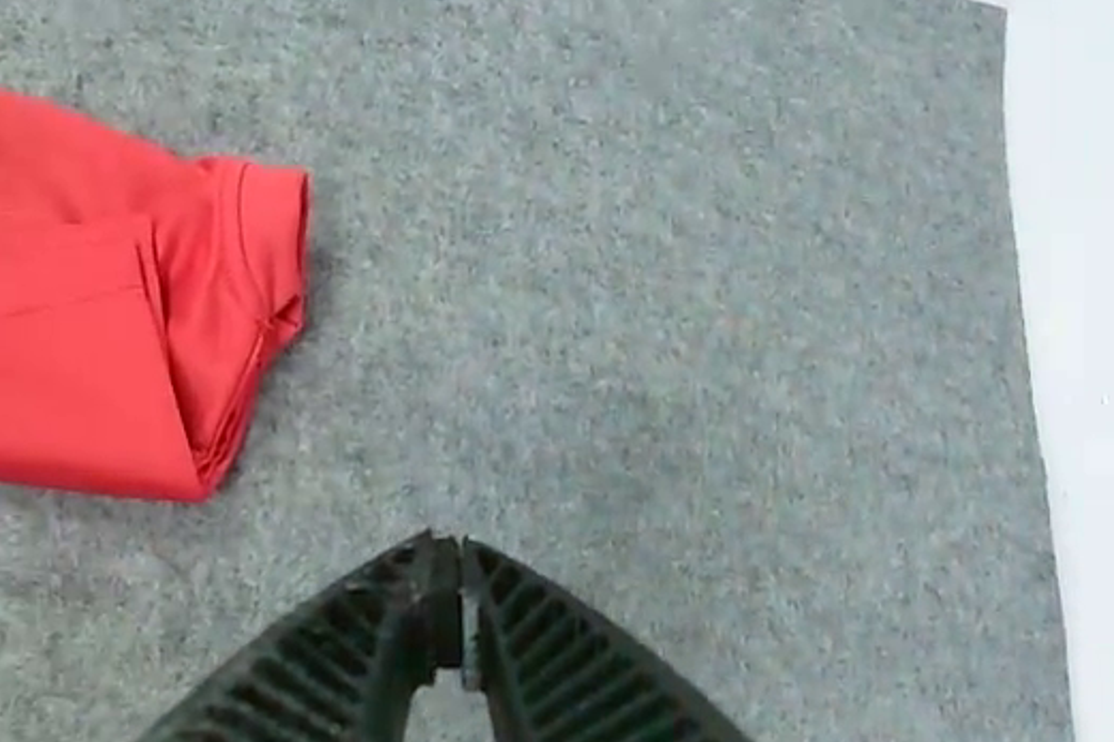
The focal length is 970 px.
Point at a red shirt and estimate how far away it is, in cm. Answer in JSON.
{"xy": [43, 332], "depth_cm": 30.5}
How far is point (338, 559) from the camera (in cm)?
34.6
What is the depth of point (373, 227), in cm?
38.2
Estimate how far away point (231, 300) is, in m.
0.321
